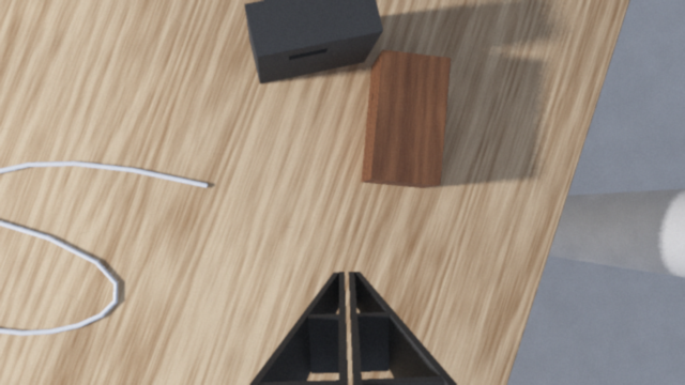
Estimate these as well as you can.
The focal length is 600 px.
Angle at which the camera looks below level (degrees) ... 83
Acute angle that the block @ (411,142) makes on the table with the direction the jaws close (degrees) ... 83
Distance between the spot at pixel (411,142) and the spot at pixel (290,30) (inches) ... 4.5
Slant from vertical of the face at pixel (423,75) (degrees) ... 90
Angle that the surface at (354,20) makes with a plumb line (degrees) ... 90
